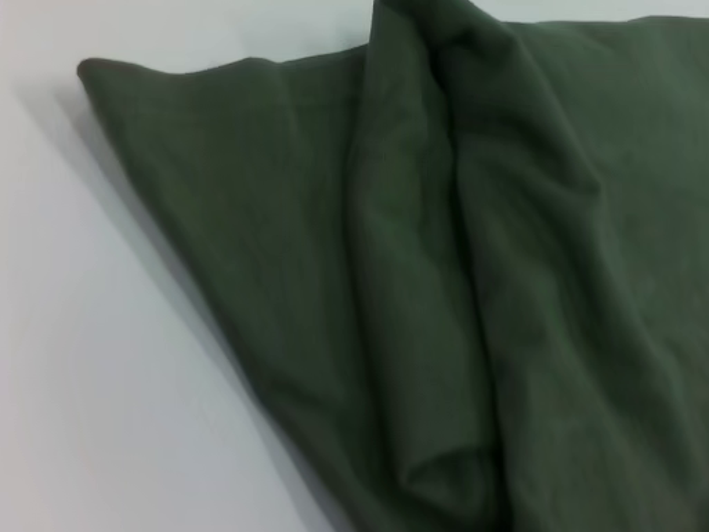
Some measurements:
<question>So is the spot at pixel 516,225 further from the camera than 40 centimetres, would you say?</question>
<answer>Nope</answer>
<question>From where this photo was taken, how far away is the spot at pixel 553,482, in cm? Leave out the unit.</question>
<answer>22</answer>
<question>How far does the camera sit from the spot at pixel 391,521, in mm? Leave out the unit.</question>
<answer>213</answer>
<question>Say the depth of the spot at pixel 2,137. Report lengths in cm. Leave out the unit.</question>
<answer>22</answer>
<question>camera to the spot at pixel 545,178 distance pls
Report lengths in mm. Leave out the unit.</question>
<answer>258</answer>
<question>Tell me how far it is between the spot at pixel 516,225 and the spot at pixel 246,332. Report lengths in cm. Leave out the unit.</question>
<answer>9</answer>
